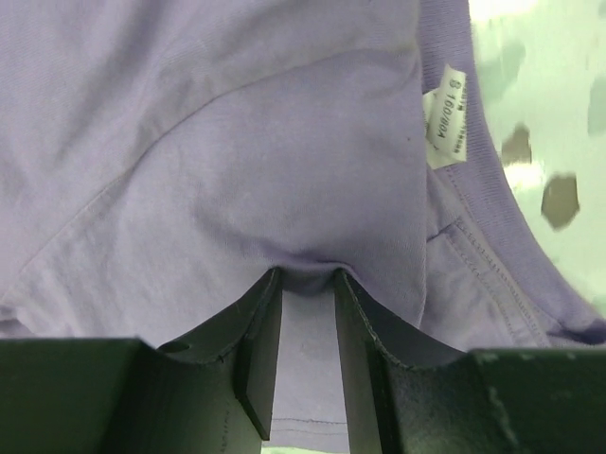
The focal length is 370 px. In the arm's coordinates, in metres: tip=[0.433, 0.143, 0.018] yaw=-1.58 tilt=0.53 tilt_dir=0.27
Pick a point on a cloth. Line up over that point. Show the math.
Cloth: pixel (237, 143)
Going straight down, the gripper lands at: (307, 277)
Gap right in the image ≈ -0.024 m
Gap up in the image ≈ 0.053 m
Image right, in the arm's axes = (cos(yaw), sin(yaw)) = (cos(-1.58), sin(-1.58)) = (-0.009, -1.000)
Image up, in the arm's axes = (-sin(yaw), cos(yaw)) = (1.000, -0.009)
Move = gap right × image right + gap up × image up = -0.024 × (-0.009, -1.000) + 0.053 × (1.000, -0.009) = (0.053, 0.024) m
Target = tip + move = (0.433, 0.143) + (0.053, 0.024) = (0.486, 0.167) m
Distance to move = √(0.053² + 0.024²) = 0.058 m
Lined up before the move (within 0.02 m)? 0.058 ≥ 0.02, so no
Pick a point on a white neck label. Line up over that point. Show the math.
White neck label: pixel (445, 115)
Going straight down, the gripper lands at: (307, 277)
Gap right in the image ≈ 0.046 m
Gap up in the image ≈ 0.062 m
Image right, in the arm's axes = (cos(yaw), sin(yaw)) = (cos(-1.58), sin(-1.58)) = (-0.009, -1.000)
Image up, in the arm's axes = (-sin(yaw), cos(yaw)) = (1.000, -0.009)
Move = gap right × image right + gap up × image up = 0.046 × (-0.009, -1.000) + 0.062 × (1.000, -0.009) = (0.062, -0.047) m
Target = tip + move = (0.433, 0.143) + (0.062, -0.047) = (0.495, 0.096) m
Distance to move = √(0.062² + (-0.047)²) = 0.078 m
Lined up before the move (within 0.02 m)? 0.078 ≥ 0.02, so no
